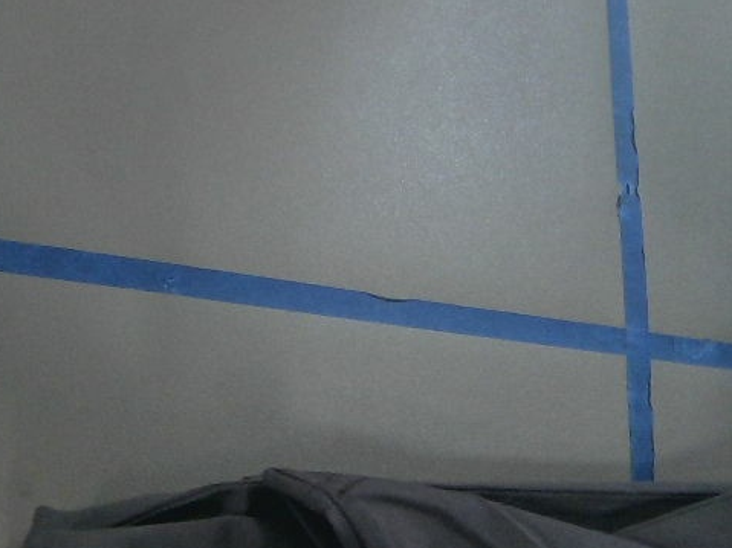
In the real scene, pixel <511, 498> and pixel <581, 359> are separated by 6.0 centimetres, point to point.
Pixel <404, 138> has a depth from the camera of 26.0 centimetres.
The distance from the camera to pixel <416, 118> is 26.3 centimetres.
